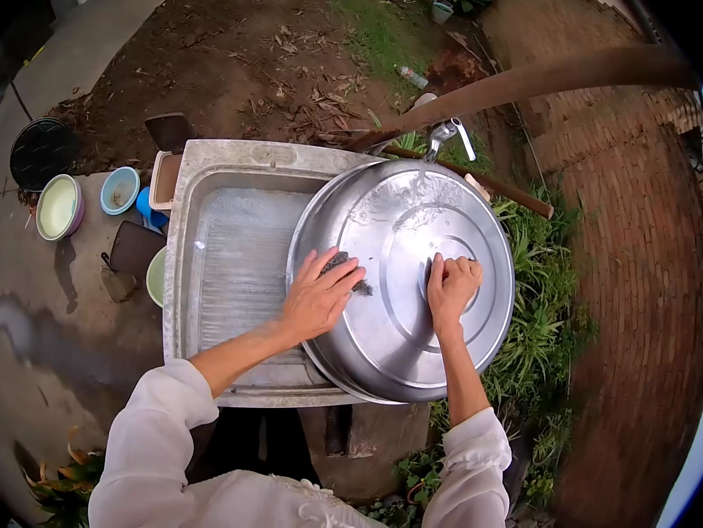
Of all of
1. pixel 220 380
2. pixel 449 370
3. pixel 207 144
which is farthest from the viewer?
pixel 207 144

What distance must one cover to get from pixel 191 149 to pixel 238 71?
5.048 ft

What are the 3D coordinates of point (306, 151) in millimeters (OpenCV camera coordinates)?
(-98, -250, 562)

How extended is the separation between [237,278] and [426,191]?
0.43 m

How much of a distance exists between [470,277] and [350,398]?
0.35m

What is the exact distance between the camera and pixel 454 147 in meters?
1.78

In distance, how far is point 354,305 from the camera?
1.412 feet

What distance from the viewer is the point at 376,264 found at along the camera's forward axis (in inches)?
17.69

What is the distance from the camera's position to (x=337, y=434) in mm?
1302

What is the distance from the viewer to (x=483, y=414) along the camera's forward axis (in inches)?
11.44

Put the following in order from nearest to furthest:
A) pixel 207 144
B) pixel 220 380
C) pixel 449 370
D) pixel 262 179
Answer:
pixel 220 380 < pixel 449 370 < pixel 207 144 < pixel 262 179

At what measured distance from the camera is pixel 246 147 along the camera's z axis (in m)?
0.52

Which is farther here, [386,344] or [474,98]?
[386,344]

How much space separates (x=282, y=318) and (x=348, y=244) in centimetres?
16.0

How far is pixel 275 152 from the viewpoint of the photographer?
547 millimetres

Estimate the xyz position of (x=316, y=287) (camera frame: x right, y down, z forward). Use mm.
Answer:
(-52, 35, 400)

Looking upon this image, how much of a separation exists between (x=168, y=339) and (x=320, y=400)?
1.100ft

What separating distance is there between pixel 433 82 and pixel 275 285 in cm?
51.2

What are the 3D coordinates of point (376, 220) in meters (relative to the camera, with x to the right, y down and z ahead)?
(0.043, -0.075, 0.461)

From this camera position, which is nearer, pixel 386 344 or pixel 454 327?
pixel 454 327

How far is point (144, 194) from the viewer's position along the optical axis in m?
0.98

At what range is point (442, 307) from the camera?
410mm

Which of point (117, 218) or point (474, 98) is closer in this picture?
point (474, 98)
